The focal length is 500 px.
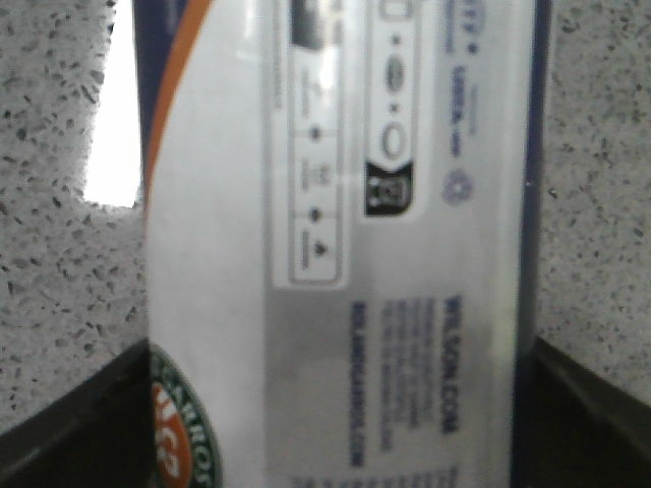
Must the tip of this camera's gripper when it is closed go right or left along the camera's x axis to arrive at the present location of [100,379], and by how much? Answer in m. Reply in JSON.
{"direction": "left", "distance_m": 0.044}

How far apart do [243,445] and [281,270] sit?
26 millimetres

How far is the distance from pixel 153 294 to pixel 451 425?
1.96 inches

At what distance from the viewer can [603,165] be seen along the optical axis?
0.506ft

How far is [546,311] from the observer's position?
0.159 meters

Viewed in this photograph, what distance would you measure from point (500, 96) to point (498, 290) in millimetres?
29

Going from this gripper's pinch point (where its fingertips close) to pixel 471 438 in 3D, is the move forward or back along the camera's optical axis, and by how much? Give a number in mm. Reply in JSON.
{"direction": "back", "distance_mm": 37}

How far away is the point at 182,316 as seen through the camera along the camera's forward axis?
0.240 ft

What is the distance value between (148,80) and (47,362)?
9.6 cm

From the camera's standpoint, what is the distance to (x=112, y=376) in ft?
0.307

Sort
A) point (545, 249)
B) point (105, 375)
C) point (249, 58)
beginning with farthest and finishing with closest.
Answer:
1. point (545, 249)
2. point (105, 375)
3. point (249, 58)

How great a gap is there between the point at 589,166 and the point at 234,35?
12.8cm

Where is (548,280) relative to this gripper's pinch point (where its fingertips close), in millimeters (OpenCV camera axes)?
(68, -17, 40)

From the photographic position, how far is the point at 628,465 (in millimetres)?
69

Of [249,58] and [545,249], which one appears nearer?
[249,58]

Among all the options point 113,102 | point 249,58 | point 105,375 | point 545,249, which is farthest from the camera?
point 545,249

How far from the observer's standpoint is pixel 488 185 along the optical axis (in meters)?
0.074

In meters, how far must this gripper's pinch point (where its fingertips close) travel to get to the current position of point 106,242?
0.067

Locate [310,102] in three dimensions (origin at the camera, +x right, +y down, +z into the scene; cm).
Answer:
(-0.2, -1.7, 6.7)

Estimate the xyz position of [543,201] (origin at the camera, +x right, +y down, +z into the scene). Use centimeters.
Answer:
(6.7, -0.9, 15.2)

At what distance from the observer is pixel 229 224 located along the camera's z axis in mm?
71

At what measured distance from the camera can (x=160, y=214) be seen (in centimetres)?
7.4

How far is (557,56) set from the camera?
145mm

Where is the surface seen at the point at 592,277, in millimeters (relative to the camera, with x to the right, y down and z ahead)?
(85, 14, 160)

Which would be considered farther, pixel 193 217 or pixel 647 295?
pixel 647 295

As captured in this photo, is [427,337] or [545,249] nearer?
[427,337]
